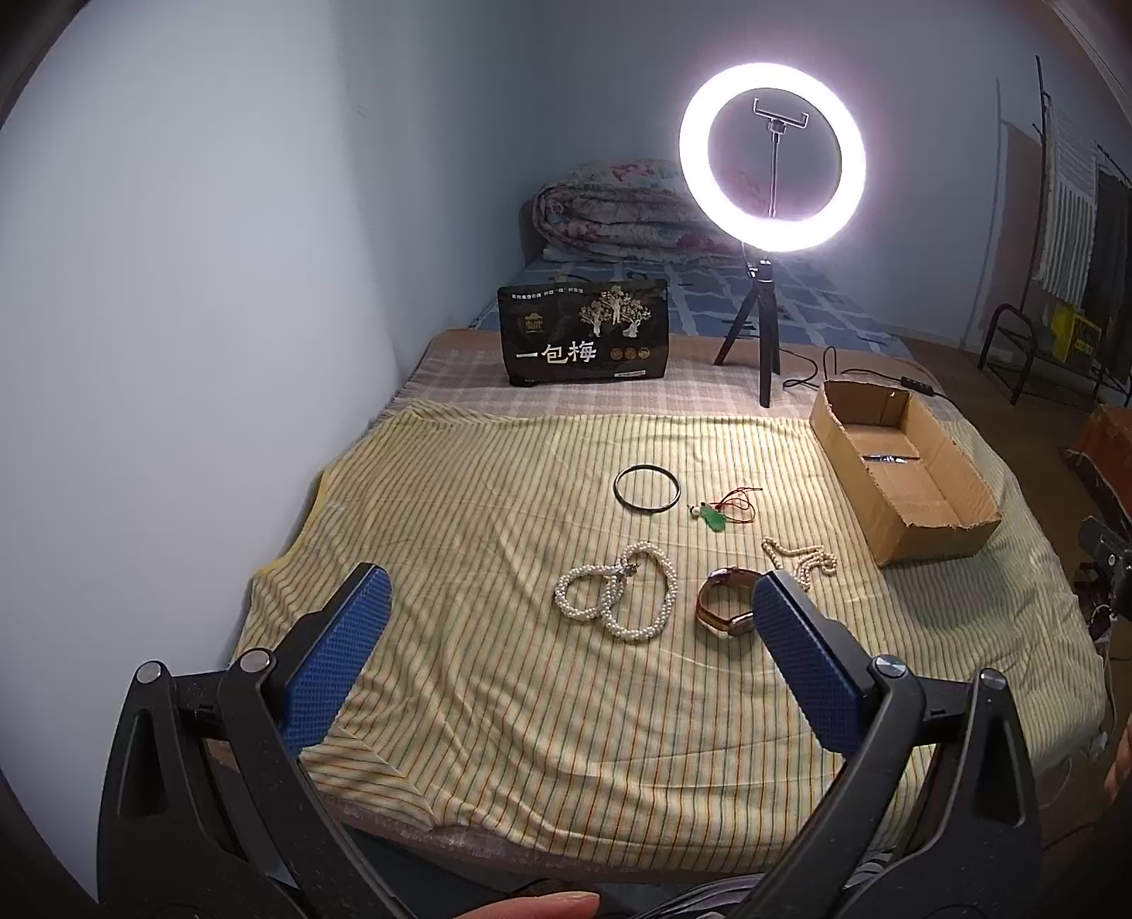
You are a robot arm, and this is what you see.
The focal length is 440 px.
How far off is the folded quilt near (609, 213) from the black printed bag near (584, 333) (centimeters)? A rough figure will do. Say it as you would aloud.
seventy-eight centimetres
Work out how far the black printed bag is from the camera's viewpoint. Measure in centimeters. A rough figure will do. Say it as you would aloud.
sixty centimetres
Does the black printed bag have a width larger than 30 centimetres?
no
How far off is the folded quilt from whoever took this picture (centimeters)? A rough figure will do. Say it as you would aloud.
one hundred sixteen centimetres
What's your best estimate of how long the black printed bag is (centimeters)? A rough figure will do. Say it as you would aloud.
twenty-four centimetres
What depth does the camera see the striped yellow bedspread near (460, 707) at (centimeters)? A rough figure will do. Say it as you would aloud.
twenty-seven centimetres
